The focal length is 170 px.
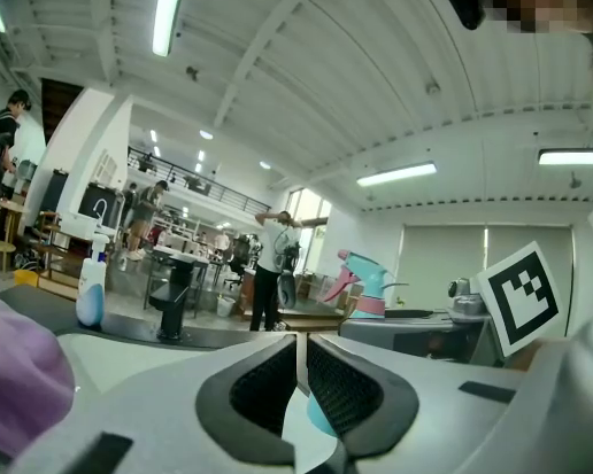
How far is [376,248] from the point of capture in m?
3.867

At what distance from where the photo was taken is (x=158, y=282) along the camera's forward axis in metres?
1.994

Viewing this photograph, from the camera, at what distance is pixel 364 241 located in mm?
4148

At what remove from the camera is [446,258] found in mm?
2753

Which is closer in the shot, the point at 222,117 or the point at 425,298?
the point at 222,117

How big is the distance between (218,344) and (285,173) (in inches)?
125.60

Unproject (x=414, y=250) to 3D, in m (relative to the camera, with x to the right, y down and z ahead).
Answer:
(2.523, 0.268, 3.299)

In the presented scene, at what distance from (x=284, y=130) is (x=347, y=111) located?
994 mm

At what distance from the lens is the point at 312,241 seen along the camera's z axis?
5.262m

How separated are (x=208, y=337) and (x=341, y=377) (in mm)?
411

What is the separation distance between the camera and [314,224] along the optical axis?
5.257 m

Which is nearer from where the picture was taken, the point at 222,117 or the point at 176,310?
the point at 176,310

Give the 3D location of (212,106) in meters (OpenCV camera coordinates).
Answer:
(-1.239, -1.952, 2.114)

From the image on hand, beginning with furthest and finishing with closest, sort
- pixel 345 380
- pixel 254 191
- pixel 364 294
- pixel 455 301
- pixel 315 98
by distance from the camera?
1. pixel 254 191
2. pixel 315 98
3. pixel 364 294
4. pixel 455 301
5. pixel 345 380

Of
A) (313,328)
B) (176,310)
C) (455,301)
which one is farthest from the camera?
(313,328)

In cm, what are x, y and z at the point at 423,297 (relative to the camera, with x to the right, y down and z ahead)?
(251.9, 117.8, 286.1)

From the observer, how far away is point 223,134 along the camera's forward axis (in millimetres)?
2398

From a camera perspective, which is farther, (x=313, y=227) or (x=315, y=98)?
(x=313, y=227)

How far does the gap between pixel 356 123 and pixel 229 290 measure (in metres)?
3.185

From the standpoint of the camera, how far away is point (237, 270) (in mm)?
3301

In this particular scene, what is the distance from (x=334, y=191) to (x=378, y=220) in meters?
1.326

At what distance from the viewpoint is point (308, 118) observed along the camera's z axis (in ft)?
6.859

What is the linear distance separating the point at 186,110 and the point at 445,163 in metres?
3.807
